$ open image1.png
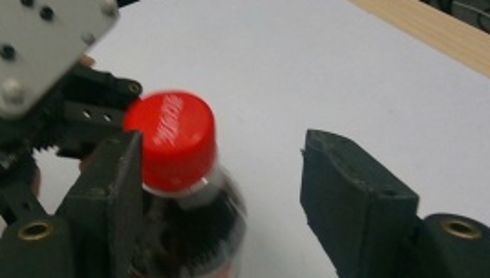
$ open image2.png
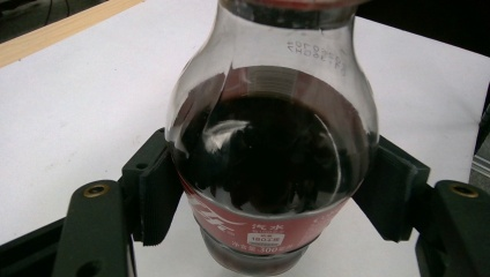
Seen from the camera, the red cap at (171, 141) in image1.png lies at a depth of thirteen centimetres.
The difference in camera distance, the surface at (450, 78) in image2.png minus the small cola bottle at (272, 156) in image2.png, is twenty-six centimetres.
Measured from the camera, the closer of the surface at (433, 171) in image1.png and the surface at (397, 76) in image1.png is the surface at (433, 171) in image1.png.
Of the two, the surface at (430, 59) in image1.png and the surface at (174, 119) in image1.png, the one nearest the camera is the surface at (174, 119) in image1.png.
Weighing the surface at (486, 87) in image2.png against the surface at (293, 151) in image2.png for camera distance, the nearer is the surface at (293, 151) in image2.png.
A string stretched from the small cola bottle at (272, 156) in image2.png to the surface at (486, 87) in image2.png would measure thirty-nine centimetres.
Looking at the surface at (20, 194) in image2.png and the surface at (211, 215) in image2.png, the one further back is the surface at (20, 194) in image2.png.
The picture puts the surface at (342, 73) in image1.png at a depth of forty-one centimetres.
